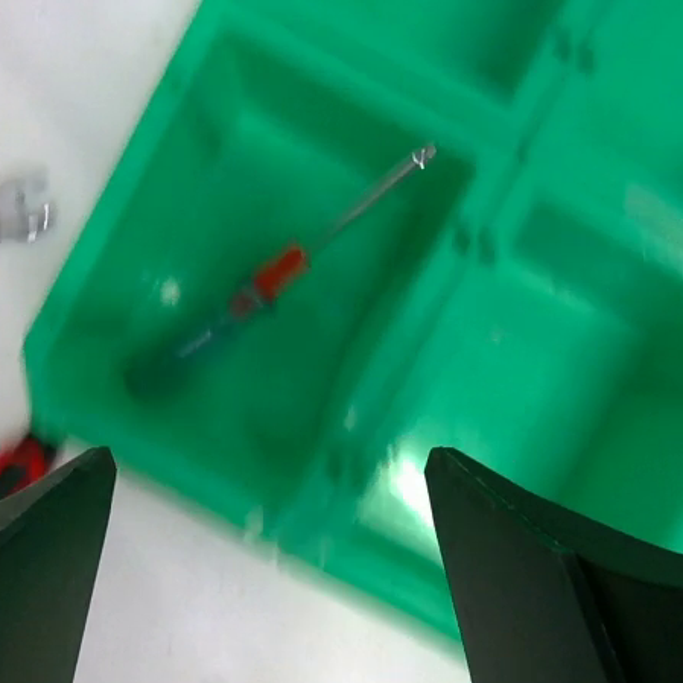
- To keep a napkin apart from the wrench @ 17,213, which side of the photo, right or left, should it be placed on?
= right
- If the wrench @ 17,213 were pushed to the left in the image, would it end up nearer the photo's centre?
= no
